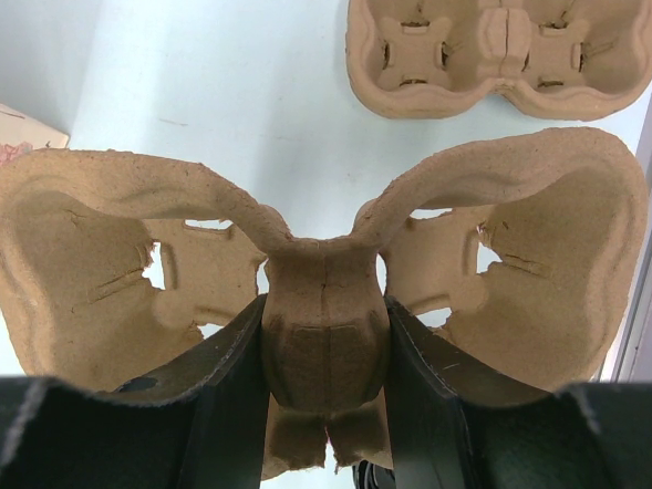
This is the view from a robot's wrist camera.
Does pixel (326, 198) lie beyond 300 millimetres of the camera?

yes

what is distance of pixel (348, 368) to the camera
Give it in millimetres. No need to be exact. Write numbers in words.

one hundred fifteen millimetres

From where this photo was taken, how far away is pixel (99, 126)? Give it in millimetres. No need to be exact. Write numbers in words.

three hundred fifty-five millimetres

